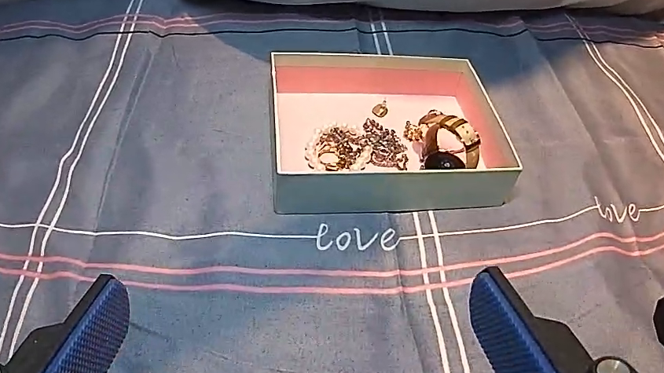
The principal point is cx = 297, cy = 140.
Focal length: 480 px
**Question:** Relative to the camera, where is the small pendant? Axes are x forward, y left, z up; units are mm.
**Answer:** [469, -81, 33]

